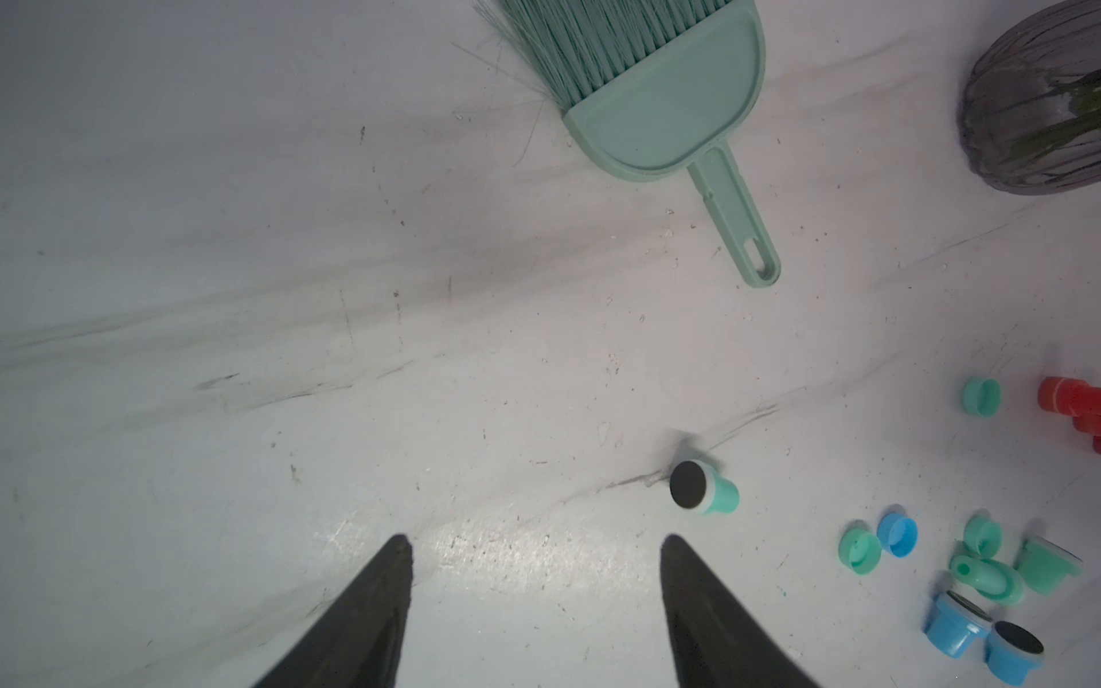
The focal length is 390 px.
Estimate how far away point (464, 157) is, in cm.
18.3
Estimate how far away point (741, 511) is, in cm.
23.5
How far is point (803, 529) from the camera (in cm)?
24.8
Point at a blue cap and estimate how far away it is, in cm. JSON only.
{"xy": [961, 622], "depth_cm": 27.3}
